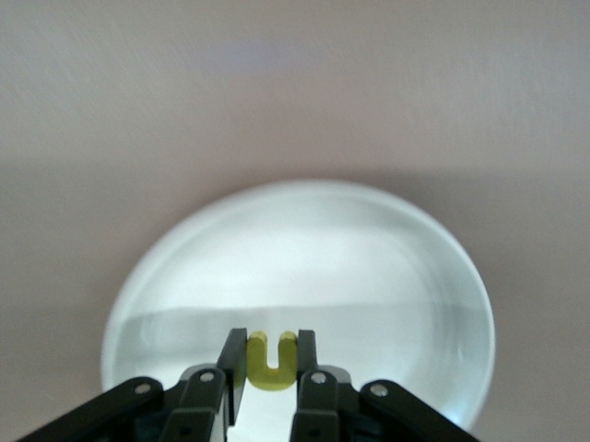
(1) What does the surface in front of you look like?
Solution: A plain, greyish-beige surface
(2) Which is nearest the camera out of the spot at pixel (x=548, y=376) and the spot at pixel (x=83, y=311)?
Solution: the spot at pixel (x=83, y=311)
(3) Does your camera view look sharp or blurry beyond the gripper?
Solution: Blurry
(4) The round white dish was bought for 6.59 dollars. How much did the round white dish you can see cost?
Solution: The round white dish cost 6.59 dollars.
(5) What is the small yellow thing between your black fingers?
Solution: A U-shaped yellow piece
(6) Give the depth of the spot near (x=388, y=267) relative to the camera. I need it in millimetres.
Solution: 196 mm
